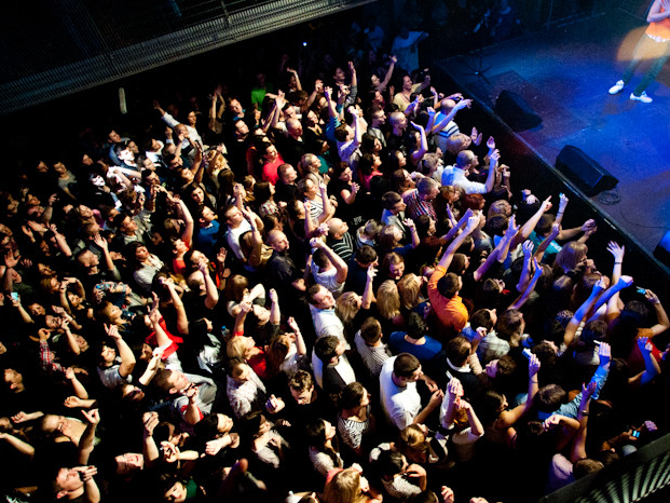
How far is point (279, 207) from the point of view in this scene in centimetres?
471

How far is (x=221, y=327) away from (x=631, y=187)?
5.90 metres

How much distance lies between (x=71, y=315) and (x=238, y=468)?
228 centimetres

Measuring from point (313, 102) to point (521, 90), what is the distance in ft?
14.5

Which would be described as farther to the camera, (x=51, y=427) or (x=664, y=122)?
(x=664, y=122)

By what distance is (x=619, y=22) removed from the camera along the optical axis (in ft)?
32.4

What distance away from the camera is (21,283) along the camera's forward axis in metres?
4.19

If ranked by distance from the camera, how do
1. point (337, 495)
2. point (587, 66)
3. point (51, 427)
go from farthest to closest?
point (587, 66)
point (51, 427)
point (337, 495)

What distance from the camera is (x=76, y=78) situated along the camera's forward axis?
17.8 feet

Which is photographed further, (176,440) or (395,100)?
(395,100)

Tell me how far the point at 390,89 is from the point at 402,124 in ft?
4.30

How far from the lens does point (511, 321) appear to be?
10.5ft

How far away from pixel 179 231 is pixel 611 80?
27.9 ft

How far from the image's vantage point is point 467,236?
4095 mm

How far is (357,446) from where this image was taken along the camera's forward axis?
2822mm

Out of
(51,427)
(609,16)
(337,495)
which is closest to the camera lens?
(337,495)

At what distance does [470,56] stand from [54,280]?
29.9 ft

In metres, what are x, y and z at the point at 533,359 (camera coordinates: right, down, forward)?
(1.37, 0.75, 2.85)

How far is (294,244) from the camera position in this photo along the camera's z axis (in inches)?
184

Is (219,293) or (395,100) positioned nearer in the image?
(219,293)

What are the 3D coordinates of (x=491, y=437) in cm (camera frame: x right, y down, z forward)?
(110, 131, 289)

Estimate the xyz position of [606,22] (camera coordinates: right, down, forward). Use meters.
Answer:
(6.46, -5.43, 10.07)

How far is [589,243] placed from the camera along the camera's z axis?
5009 millimetres
